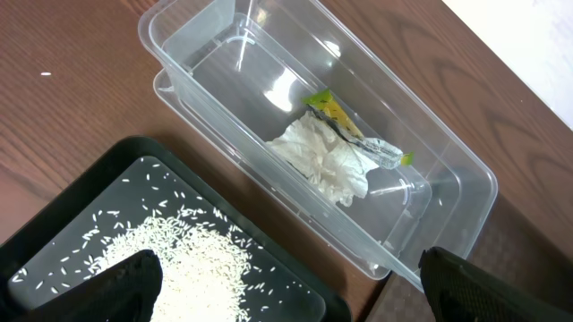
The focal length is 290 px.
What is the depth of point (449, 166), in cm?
29.6
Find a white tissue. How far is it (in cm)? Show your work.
Location: (329, 160)
Opposite edges: (289, 125), (365, 193)
Span in the image = √((365 − 289)² + (193 − 125)²) = 102 px
Physical span ≈ 10.5 cm
Depth = focal length × physical span / span in the image = 290 × 10.5 / 102 = 29.9 cm
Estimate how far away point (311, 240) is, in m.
0.317
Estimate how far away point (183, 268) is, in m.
0.276
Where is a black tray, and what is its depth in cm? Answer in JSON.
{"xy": [45, 241], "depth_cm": 25.0}
